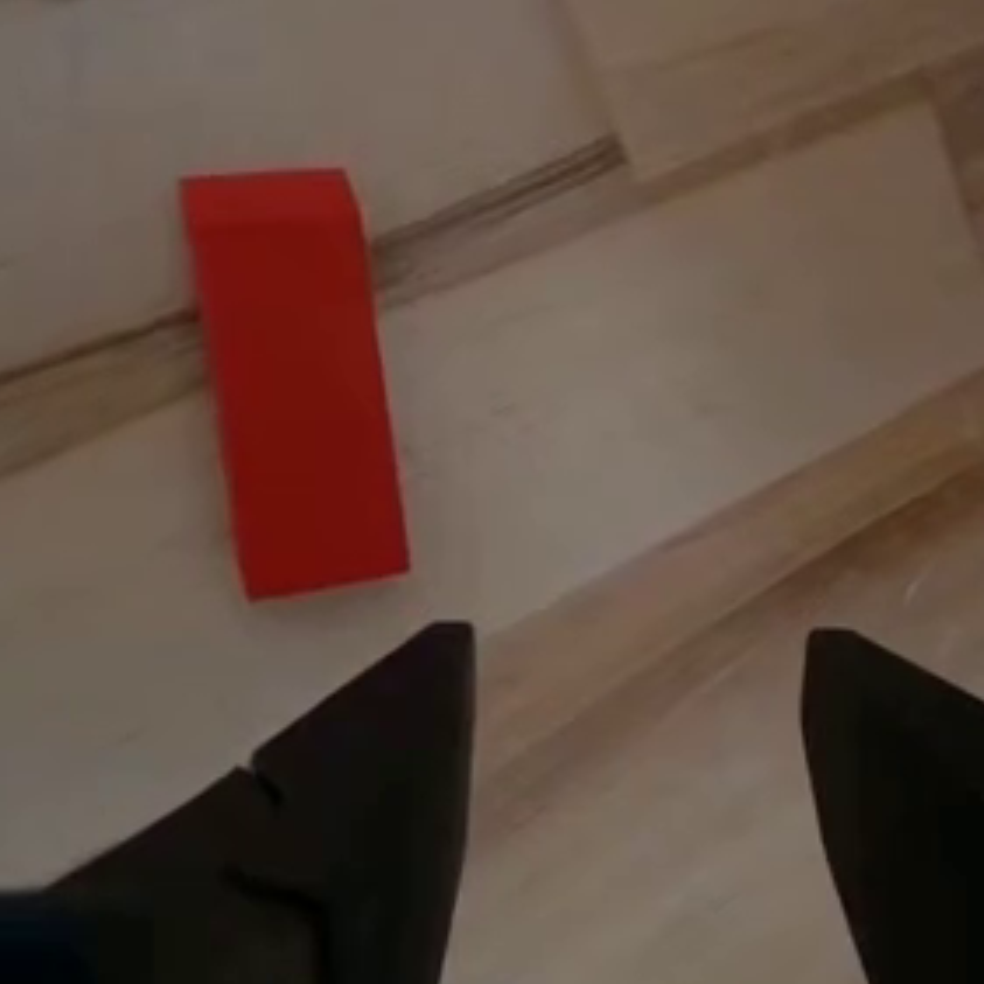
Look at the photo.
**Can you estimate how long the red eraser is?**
That's around 5.0 cm.

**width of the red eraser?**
I'd say 2.0 cm.

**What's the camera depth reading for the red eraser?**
Roughly 13.5 cm from the viewpoint.

